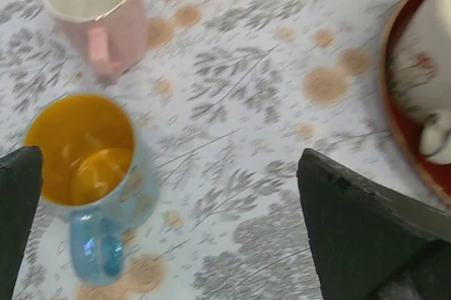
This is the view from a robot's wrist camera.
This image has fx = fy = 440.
The gripper tips — how far from the tray @ column 441, row 174? Measure in millimetres.
Answer: 318
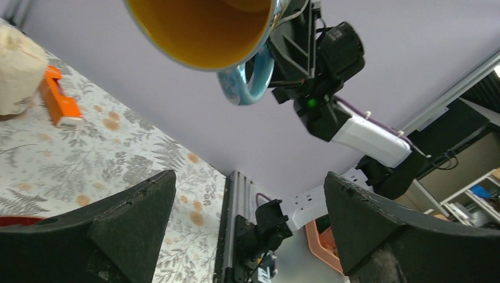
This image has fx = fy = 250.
The gripper tips — how far from the mug @ column 209, row 32? Measure in millimetres.
Answer: 100
